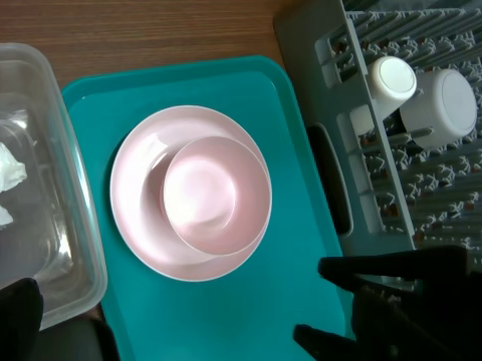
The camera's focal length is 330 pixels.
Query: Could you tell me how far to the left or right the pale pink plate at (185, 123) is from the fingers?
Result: Left by 15 millimeters.
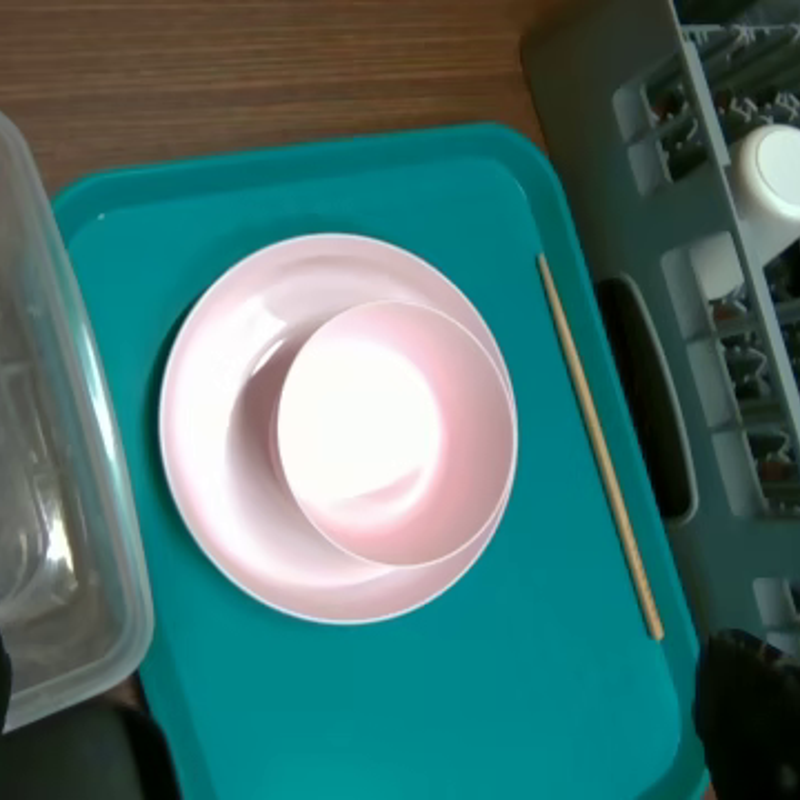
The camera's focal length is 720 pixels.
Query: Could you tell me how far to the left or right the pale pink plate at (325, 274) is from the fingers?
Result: Left by 15 millimeters.
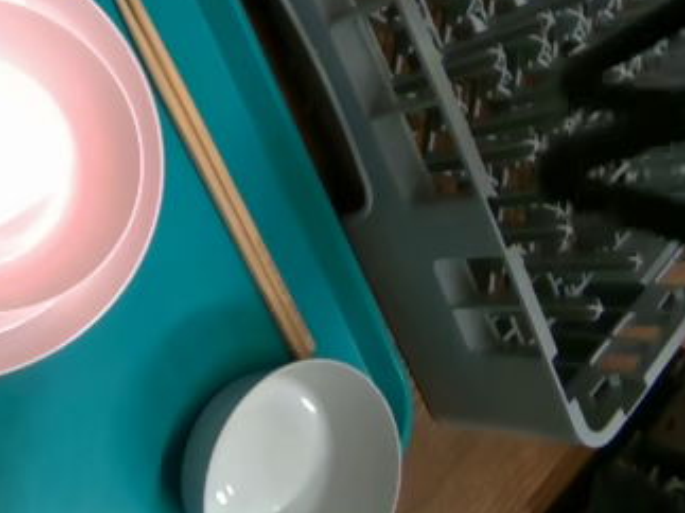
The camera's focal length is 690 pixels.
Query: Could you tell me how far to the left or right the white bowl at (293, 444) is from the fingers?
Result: Right by 16 millimeters.
